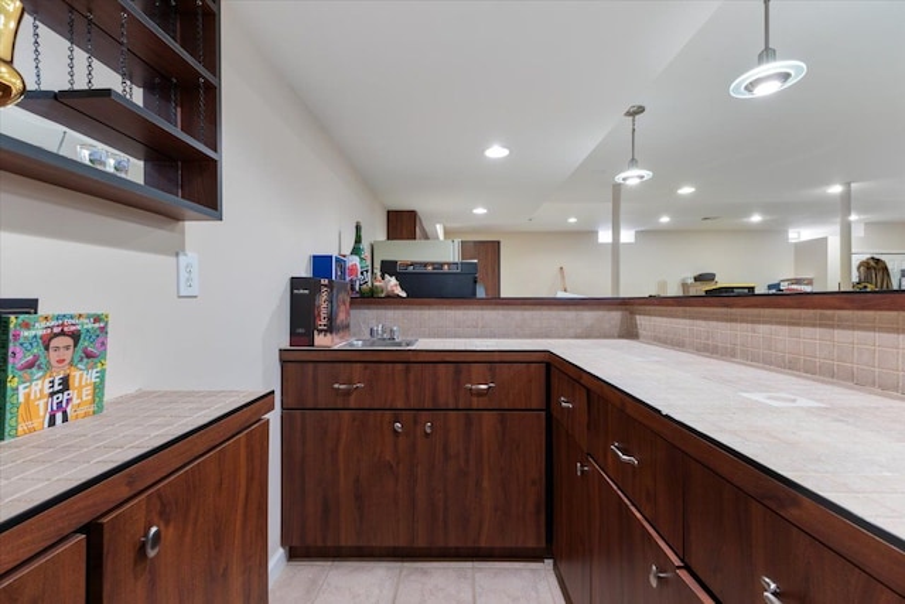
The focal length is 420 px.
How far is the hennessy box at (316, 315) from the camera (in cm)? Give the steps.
Endpoints: (318, 278), (318, 346)
Real size: about 28.6 cm
Apparent size = 346 - 278 = 68 px
Distance from the camera = focal length * real size / apparent size = 420 * 28.6 / 68 = 176.6 cm
